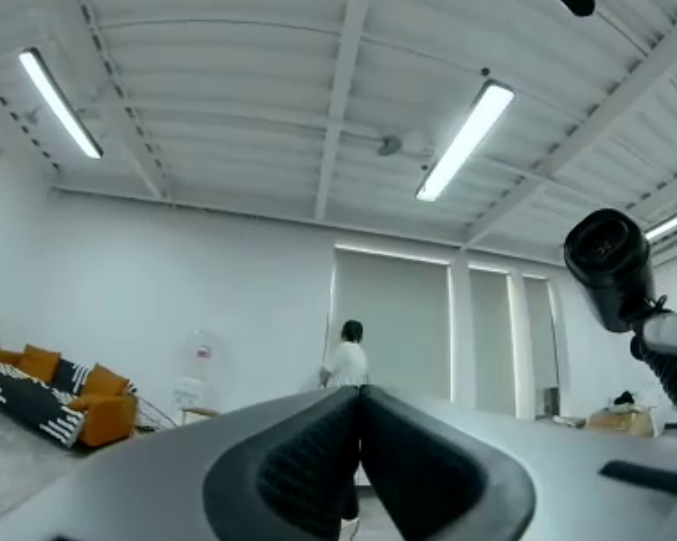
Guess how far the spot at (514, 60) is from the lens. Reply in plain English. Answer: From the viewpoint of this photo, the spot at (514, 60) is 142 centimeters away.
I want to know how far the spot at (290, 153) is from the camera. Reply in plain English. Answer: The z-distance from the camera to the spot at (290, 153) is 272 centimeters.
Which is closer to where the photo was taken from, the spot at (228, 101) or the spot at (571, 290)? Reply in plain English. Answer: Of the spot at (571, 290) and the spot at (228, 101), the one nearer the lens is the spot at (228, 101).
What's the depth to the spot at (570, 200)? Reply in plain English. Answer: The spot at (570, 200) is at a depth of 270 centimeters.
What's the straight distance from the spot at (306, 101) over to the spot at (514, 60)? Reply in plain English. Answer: The spot at (306, 101) and the spot at (514, 60) sit about 169 centimeters from each other.
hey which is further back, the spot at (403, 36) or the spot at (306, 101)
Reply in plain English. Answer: Of the spot at (403, 36) and the spot at (306, 101), the one sitting further away is the spot at (306, 101).
